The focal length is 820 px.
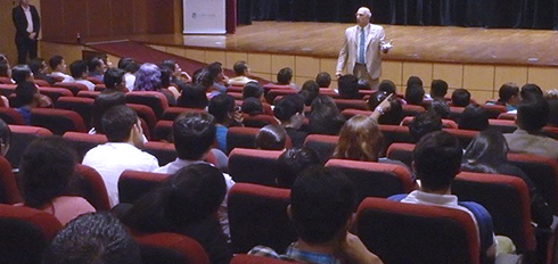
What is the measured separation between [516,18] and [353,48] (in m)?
6.49

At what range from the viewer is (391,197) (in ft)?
9.26

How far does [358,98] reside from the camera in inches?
253

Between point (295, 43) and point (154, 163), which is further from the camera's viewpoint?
point (295, 43)

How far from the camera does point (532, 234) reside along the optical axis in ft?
10.2

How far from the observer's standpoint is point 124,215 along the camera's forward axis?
2.10 m

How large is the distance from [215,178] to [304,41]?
9371 mm

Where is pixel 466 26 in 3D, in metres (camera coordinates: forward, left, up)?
(14.04, -3.19, 1.79)

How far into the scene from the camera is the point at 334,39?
1201 cm

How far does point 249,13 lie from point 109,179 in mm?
11509

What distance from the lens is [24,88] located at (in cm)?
501

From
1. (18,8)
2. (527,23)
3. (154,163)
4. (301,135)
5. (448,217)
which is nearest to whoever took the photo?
(448,217)

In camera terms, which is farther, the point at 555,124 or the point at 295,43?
the point at 295,43

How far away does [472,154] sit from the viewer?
3.32 m

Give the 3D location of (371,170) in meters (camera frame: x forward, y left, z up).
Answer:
(2.93, -0.33, -0.14)

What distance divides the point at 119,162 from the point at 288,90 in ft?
11.0

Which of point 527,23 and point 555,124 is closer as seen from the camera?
point 555,124

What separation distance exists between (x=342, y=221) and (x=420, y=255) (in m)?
0.53

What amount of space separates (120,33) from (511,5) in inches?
255

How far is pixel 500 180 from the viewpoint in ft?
9.56

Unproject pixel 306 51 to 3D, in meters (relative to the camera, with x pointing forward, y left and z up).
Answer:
(9.93, -0.34, 0.97)

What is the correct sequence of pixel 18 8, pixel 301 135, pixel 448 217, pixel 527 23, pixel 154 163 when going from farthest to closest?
pixel 527 23
pixel 18 8
pixel 301 135
pixel 154 163
pixel 448 217

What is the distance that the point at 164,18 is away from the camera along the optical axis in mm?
12388
